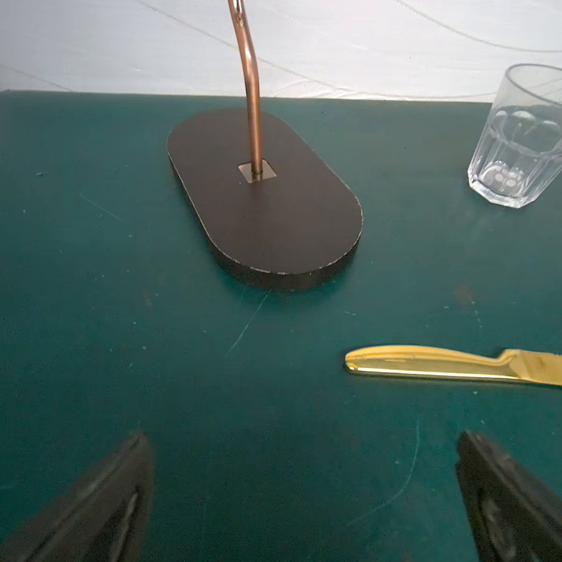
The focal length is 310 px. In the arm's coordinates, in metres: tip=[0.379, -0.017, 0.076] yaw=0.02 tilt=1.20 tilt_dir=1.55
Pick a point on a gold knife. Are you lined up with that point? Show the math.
Gold knife: at (516, 371)
Going straight down, the gripper lands at: (298, 494)
Gap right in the image ~ 0.130 m
Gap up in the image ~ 0.058 m
Image right, in the arm's axes = (cos(yaw), sin(yaw)) = (cos(0.02), sin(0.02)) = (1.000, 0.020)
Image up, in the arm's axes = (-sin(yaw), cos(yaw)) = (-0.020, 1.000)
Move = gap right * image right + gap up * image up = 0.130 * (1.000, 0.020) + 0.058 * (-0.020, 1.000) = (0.129, 0.061) m
Target = tip + move = (0.379, -0.017) + (0.129, 0.061) = (0.508, 0.044) m
Length of the move = sqrt(0.129**2 + 0.061**2) = 0.143 m
Lined up (within 0.02 m)? 0.143 >= 0.02, so no
